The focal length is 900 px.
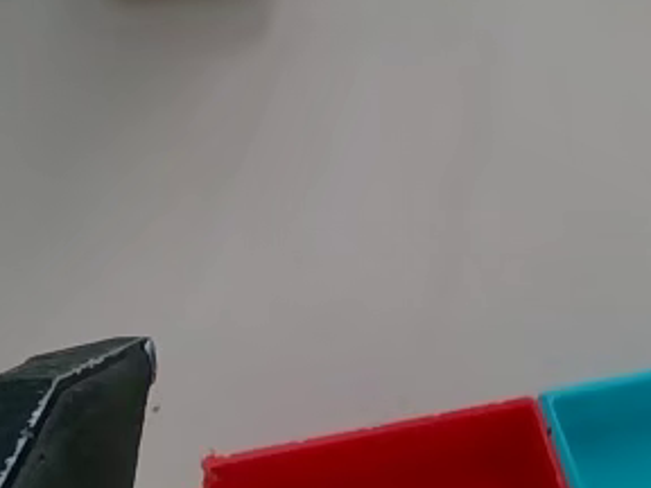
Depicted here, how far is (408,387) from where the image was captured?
218 mm

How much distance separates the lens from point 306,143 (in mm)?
258

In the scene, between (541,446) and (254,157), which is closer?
(541,446)

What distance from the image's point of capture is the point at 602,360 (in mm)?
228

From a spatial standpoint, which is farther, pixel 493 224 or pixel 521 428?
pixel 493 224

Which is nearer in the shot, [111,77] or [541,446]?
[541,446]

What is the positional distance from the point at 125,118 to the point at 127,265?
0.159ft

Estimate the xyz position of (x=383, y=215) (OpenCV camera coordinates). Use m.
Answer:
(0.016, -0.007, 0.247)

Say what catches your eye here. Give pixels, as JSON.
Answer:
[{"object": "blue tray", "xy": [638, 455]}]

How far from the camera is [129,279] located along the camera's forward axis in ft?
0.746

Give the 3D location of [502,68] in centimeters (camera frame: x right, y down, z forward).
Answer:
(5.5, -5.4, 28.2)

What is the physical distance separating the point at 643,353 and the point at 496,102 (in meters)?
0.089

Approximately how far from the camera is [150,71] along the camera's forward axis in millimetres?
266

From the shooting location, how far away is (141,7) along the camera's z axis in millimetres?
280

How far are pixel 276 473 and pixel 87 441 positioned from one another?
0.107m

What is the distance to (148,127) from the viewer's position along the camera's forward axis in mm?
255

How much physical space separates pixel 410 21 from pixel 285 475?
6.41 inches

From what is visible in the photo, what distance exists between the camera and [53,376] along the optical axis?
0.256ft
